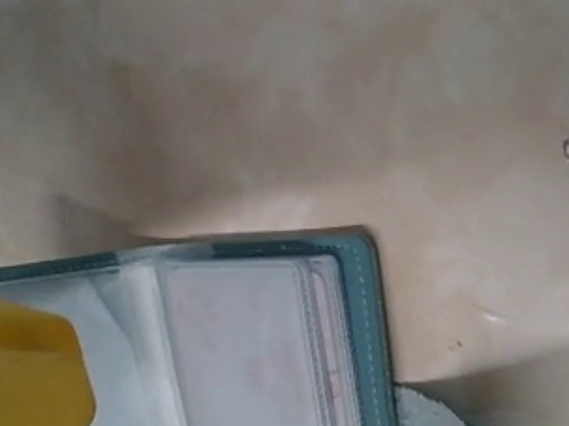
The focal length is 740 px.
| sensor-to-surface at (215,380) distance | 219 mm |
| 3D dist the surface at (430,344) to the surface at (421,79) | 64 mm |
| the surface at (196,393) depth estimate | 226 mm |
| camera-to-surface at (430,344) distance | 182 mm |
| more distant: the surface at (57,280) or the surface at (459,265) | The surface at (57,280) |
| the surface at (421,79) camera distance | 172 mm |
